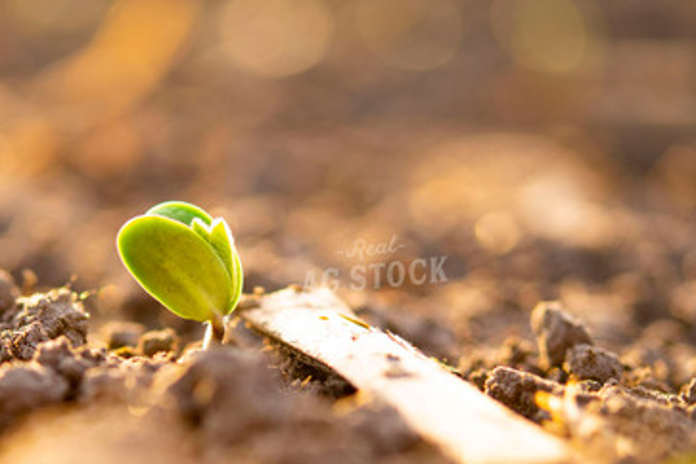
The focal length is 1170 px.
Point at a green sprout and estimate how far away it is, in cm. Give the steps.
Position in the image: (185, 263)
Endpoints: (140, 215), (231, 311)
Apparent span = sqrt((231 - 140)^2 + (311 - 215)^2) = 132 px
Real span: about 1.8 cm
Distance from the camera = focal length * real span / apparent span = 1170 * 1.8 / 132 = 16.0 cm
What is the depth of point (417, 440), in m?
0.139
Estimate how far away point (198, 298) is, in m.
0.162
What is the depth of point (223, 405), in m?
0.138
